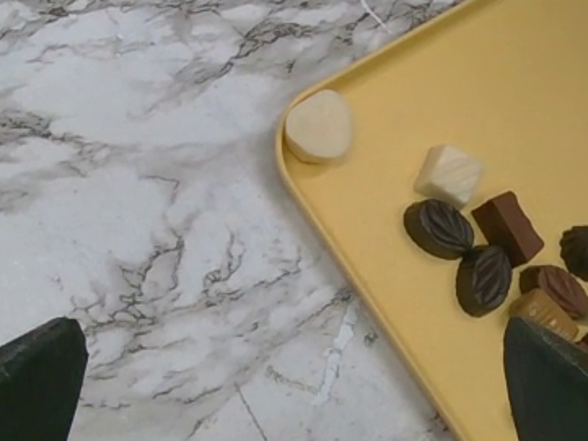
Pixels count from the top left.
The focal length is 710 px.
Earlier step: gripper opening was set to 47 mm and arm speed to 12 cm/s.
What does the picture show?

A yellow tray holding several brown and cream chocolate-like pieces sits on a white marble-patterned surface, with dark gripper tips at the lower edges.

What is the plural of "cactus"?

Cacti or cactuses

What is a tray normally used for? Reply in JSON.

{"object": "tray", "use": "holding and carrying items"}

Quick one: the spot at column 308, row 415 or the spot at column 554, row 153, which is farther out from the camera?

Farther: the spot at column 554, row 153

What's the depth to the tray seen at column 401, row 285?

Close to 0.338 m.

Distance of the spot at column 331, row 254 from camera < 0.6 m? (yes/no)

yes

Less than 0.7 m between the lens and the spot at column 85, row 199? (yes/no)

yes

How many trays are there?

There is one tray.

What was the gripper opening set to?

The gripper opening was set to 47 mm.

